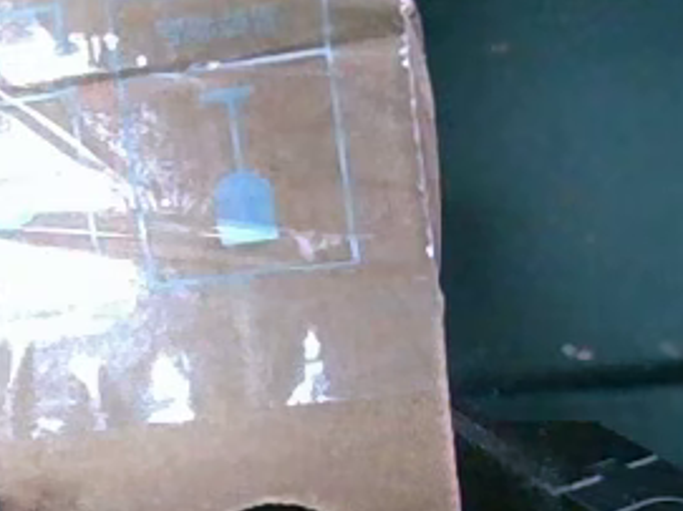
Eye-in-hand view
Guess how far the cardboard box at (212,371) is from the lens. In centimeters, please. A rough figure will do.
Approx. 12 cm.
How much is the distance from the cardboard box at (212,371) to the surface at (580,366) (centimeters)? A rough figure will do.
Approx. 29 cm.
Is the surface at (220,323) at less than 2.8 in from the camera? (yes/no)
No.
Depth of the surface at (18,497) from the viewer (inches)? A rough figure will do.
Approx. 5 in.
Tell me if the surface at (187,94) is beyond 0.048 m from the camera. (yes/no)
Yes.
